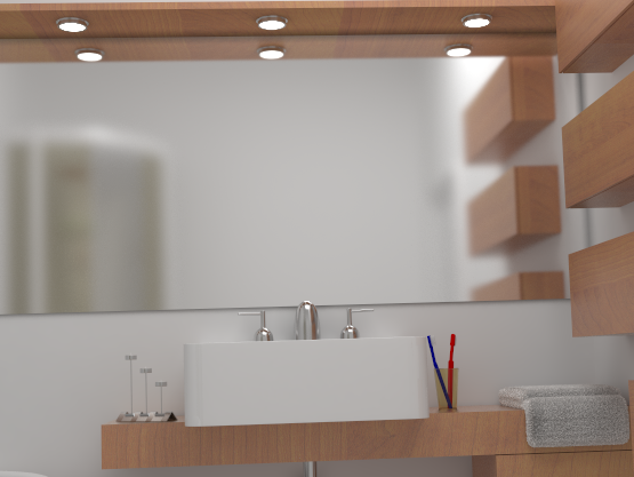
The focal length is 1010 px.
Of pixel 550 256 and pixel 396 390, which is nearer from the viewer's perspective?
pixel 396 390

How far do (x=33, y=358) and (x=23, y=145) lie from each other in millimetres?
676

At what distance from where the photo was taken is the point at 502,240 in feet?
10.8

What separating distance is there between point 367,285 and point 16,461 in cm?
123

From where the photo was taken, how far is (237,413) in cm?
265

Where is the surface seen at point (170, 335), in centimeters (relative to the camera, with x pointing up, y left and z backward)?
(-31, 46, -321)

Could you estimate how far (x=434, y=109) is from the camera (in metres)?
3.33

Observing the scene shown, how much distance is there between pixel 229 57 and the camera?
332 centimetres

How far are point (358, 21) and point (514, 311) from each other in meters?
1.05

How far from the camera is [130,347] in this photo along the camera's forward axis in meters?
3.20

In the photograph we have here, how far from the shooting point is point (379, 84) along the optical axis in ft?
10.9

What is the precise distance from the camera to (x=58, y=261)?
3.21 metres

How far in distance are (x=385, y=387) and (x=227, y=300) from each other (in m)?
0.74

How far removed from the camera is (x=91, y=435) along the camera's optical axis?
316 centimetres

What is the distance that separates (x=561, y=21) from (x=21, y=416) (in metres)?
2.04

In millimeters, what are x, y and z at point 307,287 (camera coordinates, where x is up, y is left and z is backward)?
(-158, 29, -3240)

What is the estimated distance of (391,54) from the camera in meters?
3.35

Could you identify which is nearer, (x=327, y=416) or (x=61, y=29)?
(x=327, y=416)

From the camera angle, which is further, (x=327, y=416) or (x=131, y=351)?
(x=131, y=351)

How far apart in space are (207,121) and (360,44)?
564 millimetres

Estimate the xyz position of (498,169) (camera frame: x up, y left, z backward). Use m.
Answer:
(0.22, -0.59, -3.32)
